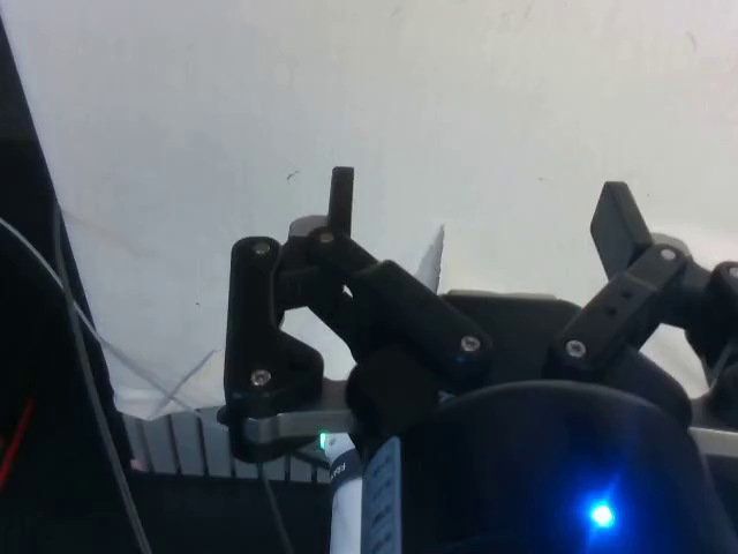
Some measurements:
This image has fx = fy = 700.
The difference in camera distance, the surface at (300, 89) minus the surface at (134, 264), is -0.15 metres.
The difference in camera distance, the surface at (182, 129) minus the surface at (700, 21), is 0.08 metres.
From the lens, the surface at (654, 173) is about 0.63 metres away.
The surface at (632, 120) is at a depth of 0.59 metres.
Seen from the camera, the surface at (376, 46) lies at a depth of 0.55 metres.
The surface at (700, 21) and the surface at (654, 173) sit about 0.14 metres from each other.
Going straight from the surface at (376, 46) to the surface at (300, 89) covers 0.07 metres.
